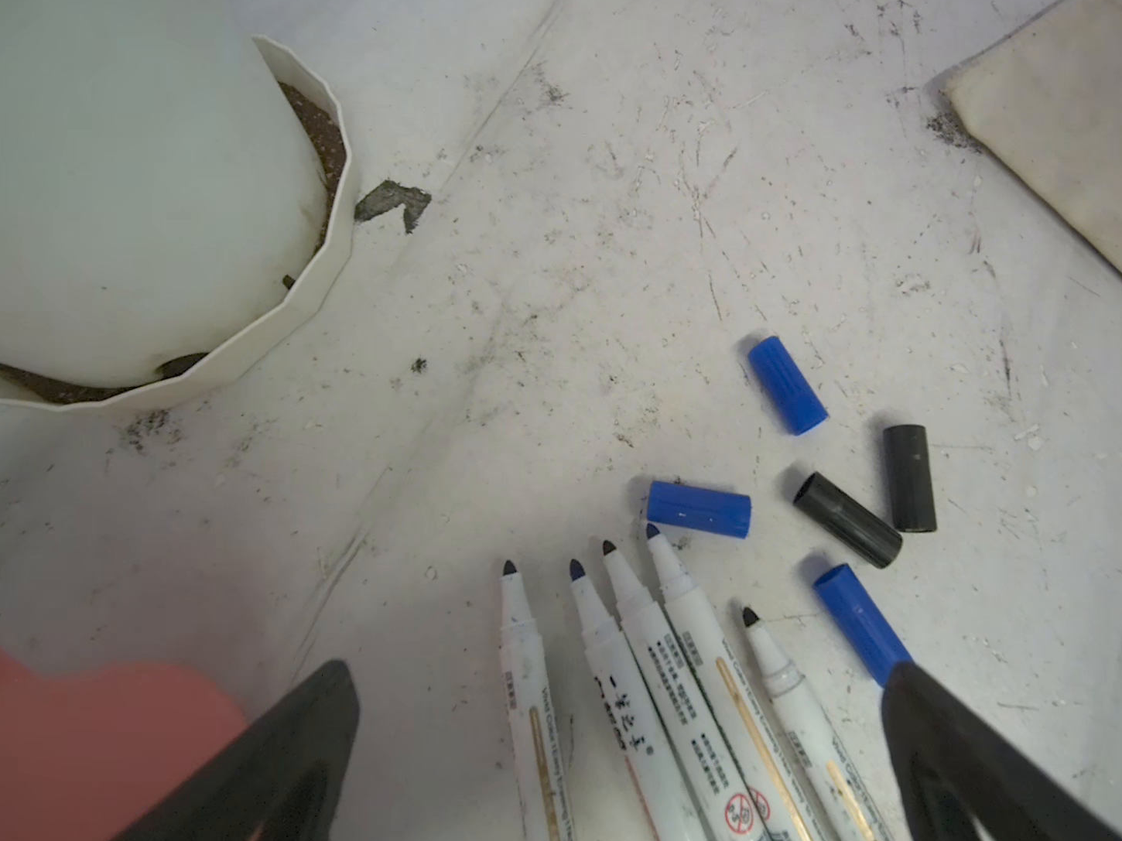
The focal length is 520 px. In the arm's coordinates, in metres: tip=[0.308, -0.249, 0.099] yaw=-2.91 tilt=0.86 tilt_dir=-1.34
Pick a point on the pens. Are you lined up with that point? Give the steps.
Pens: at (666, 687)
Spot straight below the gripper: (618, 672)
Error right in the picture ≈ 0.014 m
Error up in the picture ≈ -0.004 m
Picture right, in the arm's axes = (cos(yaw), sin(yaw)) = (cos(-2.91), sin(-2.91)) = (-0.973, -0.230)
Picture up, in the arm's axes = (-sin(yaw), cos(yaw)) = (0.230, -0.973)
Move = error right × picture right + error up × picture up = 0.014 × (-0.973, -0.230) + (-0.004) × (0.230, -0.973) = (-0.015, 0.001) m
Target = tip + move = (0.308, -0.249) + (-0.015, 0.001) = (0.293, -0.248) m
Length of the move = √((-0.015)² + 0.001²) = 0.015 m
Lined up (within 0.02 m)? 0.015 < 0.02, so yes
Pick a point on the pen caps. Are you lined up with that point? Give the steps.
Pen caps: at (697, 509)
Spot straight below the gripper: (618, 672)
Error right in the picture ≈ 0.026 m
Error up in the picture ≈ 0.045 m
Picture right, in the arm's axes = (cos(yaw), sin(yaw)) = (cos(-2.91), sin(-2.91)) = (-0.973, -0.230)
Picture up, in the arm's axes = (-sin(yaw), cos(yaw)) = (0.230, -0.973)
Move = error right × picture right + error up × picture up = 0.026 × (-0.973, -0.230) + 0.045 × (0.230, -0.973) = (-0.015, -0.050) m
Target = tip + move = (0.308, -0.249) + (-0.015, -0.050) = (0.293, -0.299) m
Length of the move = √((-0.015)² + (-0.050)²) = 0.052 m
Lined up (within 0.02 m)? 0.052 ≥ 0.02, so no
